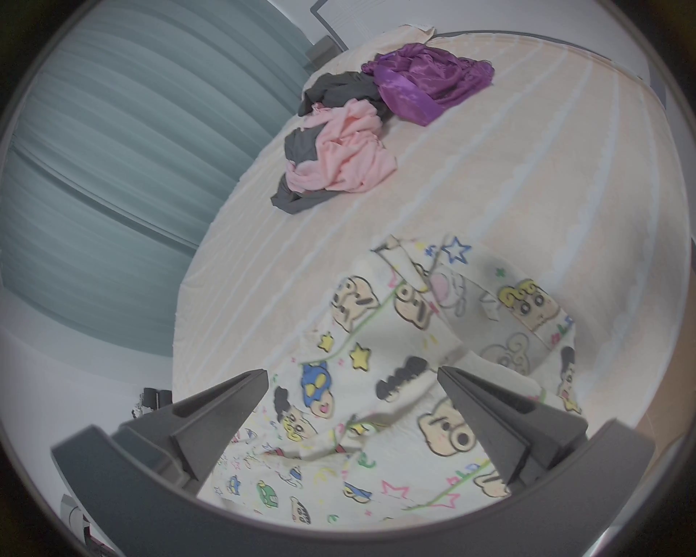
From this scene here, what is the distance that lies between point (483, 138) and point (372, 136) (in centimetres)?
16.5

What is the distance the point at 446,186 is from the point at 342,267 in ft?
0.510

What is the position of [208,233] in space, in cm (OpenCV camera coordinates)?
(-84.1, -27.8, 96.2)

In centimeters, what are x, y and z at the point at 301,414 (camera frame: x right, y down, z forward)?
(-4.8, 13.8, 16.5)

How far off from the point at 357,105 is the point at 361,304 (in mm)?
297

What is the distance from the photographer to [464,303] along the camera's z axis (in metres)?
0.142

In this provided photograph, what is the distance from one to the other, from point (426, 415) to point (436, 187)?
0.721ft

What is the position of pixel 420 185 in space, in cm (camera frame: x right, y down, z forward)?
(8.8, -11.3, 20.4)

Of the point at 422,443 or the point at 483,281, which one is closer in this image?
the point at 422,443

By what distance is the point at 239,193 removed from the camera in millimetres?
777

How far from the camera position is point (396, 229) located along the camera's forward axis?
0.673 feet

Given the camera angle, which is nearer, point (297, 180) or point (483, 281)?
point (483, 281)

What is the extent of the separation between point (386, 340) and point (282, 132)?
3.436ft

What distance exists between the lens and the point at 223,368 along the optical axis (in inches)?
13.50

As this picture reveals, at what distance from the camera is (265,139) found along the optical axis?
104.3 cm

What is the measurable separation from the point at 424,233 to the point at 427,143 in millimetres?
154

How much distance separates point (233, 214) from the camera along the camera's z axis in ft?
2.298

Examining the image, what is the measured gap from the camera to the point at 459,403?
0.219ft

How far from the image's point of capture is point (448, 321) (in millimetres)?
145

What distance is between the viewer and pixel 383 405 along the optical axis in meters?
0.152

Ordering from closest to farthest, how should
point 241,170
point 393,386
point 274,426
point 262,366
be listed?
point 393,386, point 274,426, point 262,366, point 241,170

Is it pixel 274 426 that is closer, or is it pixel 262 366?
pixel 274 426

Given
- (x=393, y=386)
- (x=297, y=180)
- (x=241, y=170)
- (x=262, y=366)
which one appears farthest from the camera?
(x=241, y=170)
